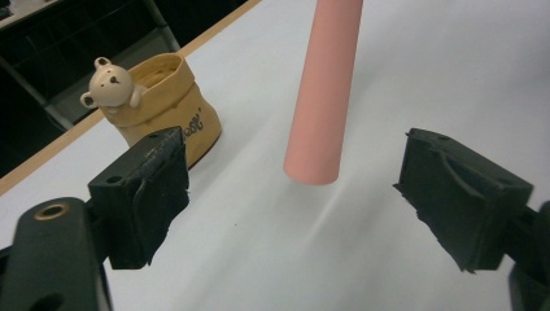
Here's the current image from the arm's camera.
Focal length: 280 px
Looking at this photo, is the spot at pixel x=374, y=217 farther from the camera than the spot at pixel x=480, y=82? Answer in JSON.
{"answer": false}
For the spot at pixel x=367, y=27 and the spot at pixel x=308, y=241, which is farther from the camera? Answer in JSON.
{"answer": "spot at pixel x=367, y=27"}
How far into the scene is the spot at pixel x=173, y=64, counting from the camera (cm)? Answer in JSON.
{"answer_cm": 24.5}
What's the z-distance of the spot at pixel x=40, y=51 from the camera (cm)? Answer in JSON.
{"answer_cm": 129.7}
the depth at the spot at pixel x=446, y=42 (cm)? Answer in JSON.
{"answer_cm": 26.9}
